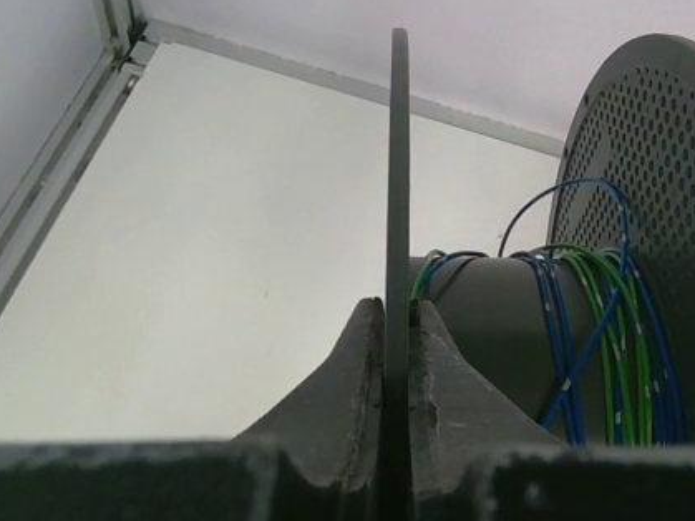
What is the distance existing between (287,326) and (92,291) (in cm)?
15.0

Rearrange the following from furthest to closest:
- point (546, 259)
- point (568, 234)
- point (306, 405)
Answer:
point (568, 234) > point (546, 259) > point (306, 405)

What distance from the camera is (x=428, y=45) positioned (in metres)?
0.633

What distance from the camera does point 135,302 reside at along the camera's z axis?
0.556 m

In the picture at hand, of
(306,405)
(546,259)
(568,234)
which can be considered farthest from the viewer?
(568,234)

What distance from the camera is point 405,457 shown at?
0.287ft

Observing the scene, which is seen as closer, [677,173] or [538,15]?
[677,173]

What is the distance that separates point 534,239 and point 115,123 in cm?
37.9

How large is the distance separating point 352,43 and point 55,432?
1.334ft

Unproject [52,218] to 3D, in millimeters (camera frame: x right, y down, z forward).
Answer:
(-235, -35, 591)

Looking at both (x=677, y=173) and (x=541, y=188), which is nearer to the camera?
(x=677, y=173)

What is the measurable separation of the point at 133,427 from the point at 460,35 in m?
0.410

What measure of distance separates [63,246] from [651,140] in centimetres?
50.0

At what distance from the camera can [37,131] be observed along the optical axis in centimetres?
63.2

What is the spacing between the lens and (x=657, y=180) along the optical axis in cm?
16.2

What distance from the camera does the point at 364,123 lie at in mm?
658

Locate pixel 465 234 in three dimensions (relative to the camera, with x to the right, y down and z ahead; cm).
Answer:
(10.3, -2.3, 61.3)

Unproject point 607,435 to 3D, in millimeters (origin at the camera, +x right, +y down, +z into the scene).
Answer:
(57, 38, 153)

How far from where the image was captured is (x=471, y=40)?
613 mm

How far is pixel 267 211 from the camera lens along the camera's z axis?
60.4 cm

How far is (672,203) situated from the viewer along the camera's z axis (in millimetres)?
154

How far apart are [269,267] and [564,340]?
17.08 inches

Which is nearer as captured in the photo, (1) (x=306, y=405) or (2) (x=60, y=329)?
(1) (x=306, y=405)
